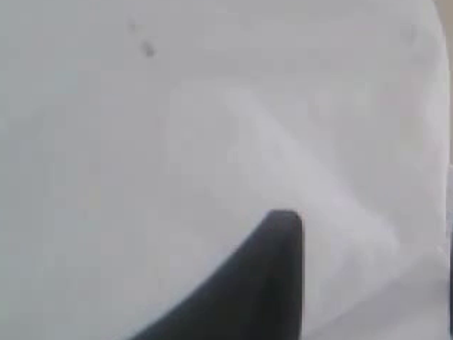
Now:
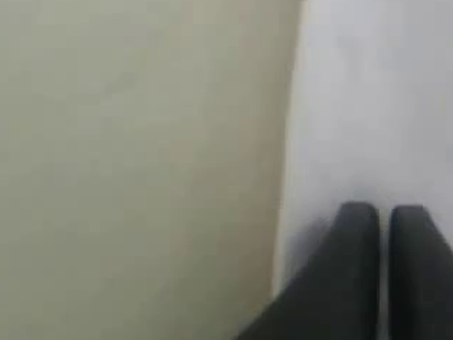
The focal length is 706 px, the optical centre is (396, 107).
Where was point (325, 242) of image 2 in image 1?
on the gripper
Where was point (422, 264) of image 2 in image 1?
on the gripper
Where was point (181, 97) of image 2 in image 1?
out of view
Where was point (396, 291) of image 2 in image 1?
on the gripper
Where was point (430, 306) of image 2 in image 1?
on the gripper
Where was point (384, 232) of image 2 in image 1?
on the gripper
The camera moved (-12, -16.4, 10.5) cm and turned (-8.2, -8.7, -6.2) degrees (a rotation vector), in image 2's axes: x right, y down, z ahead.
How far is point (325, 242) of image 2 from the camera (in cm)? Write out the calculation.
Same point in image 1: it moves with the camera, so can't triangulate
Depth ≈ 9.5 cm
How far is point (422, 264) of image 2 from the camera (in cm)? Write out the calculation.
Same point in image 1: it moves with the camera, so can't triangulate
Depth ≈ 9.1 cm
